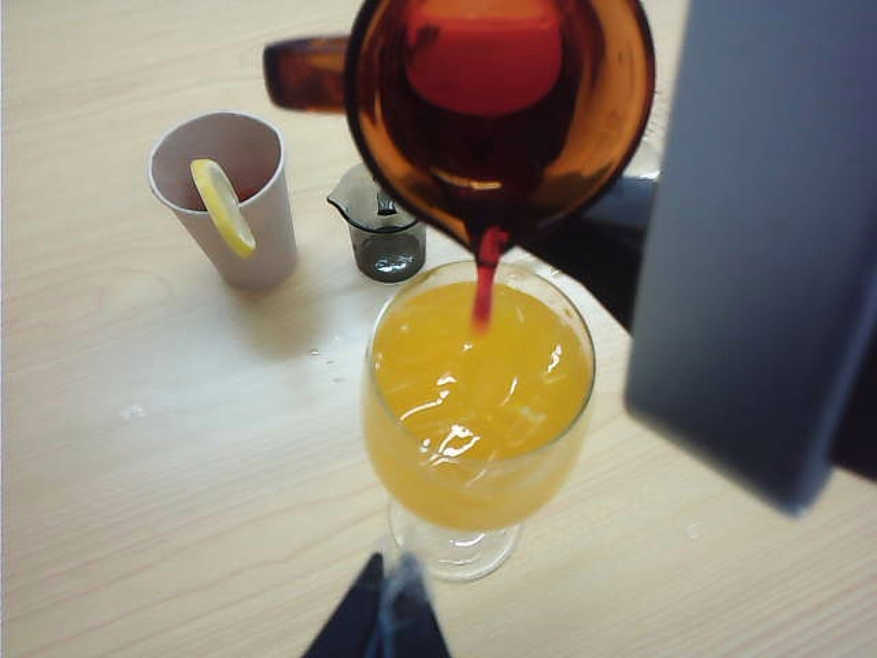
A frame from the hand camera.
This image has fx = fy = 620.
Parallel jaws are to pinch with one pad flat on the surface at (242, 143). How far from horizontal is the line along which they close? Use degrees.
12

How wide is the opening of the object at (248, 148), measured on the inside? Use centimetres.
6.9

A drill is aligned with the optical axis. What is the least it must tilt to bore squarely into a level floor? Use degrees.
29

